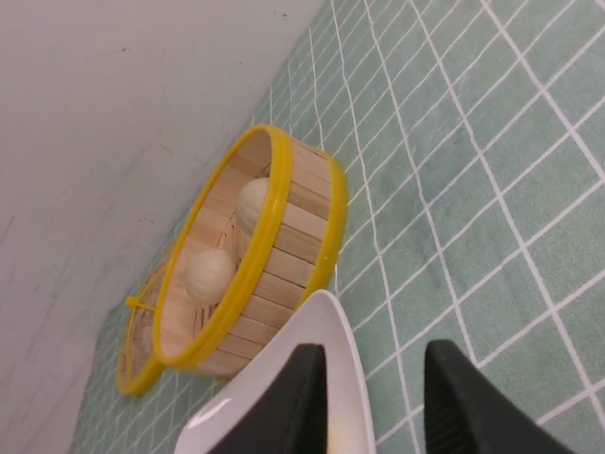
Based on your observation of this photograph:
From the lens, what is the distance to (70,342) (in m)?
1.135

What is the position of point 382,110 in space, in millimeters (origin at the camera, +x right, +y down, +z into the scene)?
(66, -97, 474)

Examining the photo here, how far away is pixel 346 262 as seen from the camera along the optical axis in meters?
0.423

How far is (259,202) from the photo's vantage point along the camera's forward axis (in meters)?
0.456

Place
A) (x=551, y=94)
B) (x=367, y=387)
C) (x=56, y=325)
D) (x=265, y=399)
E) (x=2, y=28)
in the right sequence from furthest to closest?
(x=56, y=325) > (x=2, y=28) > (x=367, y=387) > (x=551, y=94) > (x=265, y=399)

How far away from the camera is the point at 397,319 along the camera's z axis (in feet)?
1.112

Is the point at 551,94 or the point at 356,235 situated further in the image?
the point at 356,235

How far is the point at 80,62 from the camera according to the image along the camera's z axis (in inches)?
31.76

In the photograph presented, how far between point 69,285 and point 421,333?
2.902 ft

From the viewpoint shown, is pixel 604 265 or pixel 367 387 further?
pixel 367 387

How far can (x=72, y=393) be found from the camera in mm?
1218

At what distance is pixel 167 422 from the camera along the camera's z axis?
0.629m

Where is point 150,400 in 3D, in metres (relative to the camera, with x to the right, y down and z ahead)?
(-0.184, 0.211, 0.713)

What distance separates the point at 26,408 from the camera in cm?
124.5

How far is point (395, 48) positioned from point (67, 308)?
834 mm

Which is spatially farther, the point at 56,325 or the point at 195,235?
the point at 56,325

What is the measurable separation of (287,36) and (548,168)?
0.573m

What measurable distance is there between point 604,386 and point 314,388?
160mm

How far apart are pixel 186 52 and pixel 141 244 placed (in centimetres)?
36.4

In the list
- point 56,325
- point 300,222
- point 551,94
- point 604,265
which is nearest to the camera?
point 604,265

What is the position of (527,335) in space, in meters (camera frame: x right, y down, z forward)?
(0.101, 0.049, 0.250)

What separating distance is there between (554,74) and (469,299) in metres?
0.131

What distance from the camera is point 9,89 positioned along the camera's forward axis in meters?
0.826
